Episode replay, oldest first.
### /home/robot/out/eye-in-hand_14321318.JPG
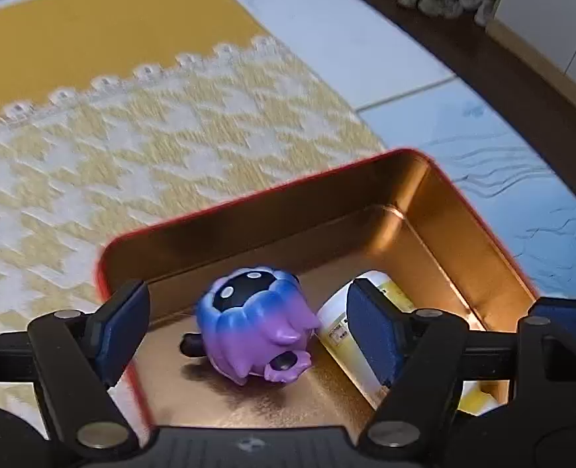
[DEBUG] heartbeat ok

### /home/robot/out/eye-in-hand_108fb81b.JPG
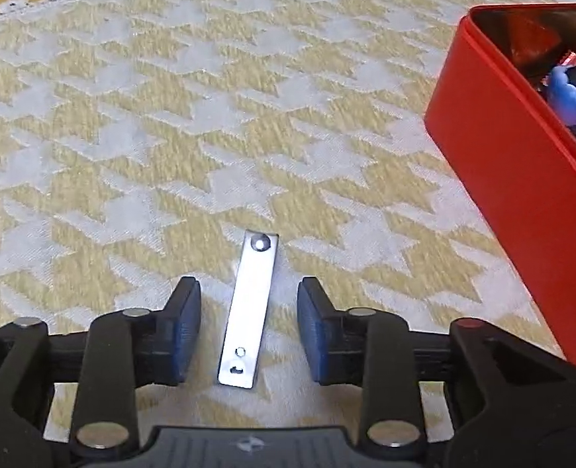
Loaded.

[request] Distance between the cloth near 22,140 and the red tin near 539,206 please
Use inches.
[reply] Roughly 9 inches.
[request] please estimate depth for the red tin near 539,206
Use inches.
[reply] Roughly 7 inches from the viewpoint.
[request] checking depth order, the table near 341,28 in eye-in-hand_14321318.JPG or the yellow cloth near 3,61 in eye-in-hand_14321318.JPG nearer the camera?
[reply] The yellow cloth is nearer.
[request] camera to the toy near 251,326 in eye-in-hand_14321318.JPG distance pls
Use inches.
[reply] It's roughly 8 inches from the lens.
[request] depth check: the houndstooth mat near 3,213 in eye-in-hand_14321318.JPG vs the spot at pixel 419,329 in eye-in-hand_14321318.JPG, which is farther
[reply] The houndstooth mat near 3,213 in eye-in-hand_14321318.JPG is further.
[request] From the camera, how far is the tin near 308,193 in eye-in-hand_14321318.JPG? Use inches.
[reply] Somewhere near 10 inches.
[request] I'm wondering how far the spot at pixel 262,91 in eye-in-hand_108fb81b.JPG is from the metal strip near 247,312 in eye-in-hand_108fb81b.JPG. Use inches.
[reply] Approximately 5 inches.
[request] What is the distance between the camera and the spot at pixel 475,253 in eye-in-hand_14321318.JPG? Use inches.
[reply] 10 inches.
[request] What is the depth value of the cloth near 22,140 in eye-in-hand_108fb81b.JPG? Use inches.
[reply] The depth is 8 inches.
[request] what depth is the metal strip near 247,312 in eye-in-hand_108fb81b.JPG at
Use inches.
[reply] Looks like 7 inches.
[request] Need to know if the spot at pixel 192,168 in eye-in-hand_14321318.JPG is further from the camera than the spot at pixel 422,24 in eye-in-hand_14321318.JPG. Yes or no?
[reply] No.
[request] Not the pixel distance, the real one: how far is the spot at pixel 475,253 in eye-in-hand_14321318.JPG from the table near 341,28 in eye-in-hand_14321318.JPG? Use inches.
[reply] 11 inches or so.
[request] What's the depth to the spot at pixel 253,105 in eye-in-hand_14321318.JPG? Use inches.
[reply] Around 14 inches.
